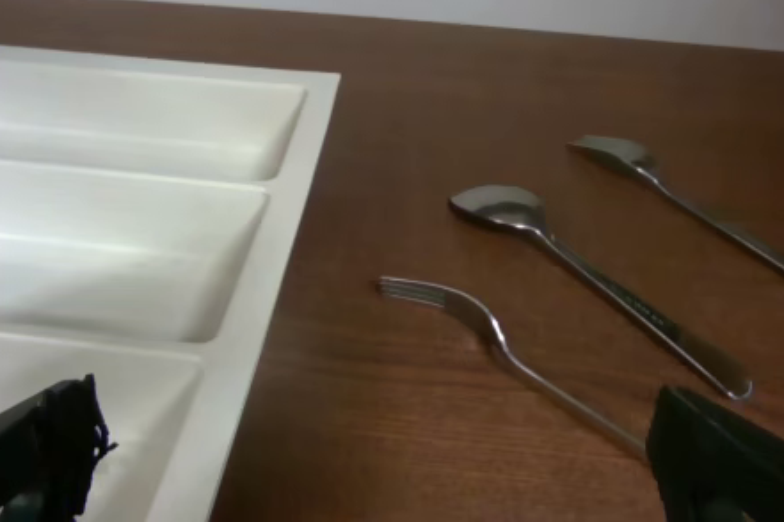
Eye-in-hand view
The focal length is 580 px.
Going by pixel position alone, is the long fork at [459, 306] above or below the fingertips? Above
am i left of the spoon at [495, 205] Yes
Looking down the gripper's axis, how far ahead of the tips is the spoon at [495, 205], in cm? 25.1cm
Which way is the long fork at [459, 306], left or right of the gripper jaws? Right
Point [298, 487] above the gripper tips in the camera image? No
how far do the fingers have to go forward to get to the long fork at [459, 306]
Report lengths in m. 0.182m
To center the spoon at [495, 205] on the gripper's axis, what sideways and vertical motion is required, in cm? Right: 7.5cm, down: 7.9cm
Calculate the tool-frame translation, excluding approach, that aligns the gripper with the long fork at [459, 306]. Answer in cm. Right: 4.6cm, down: 10.6cm
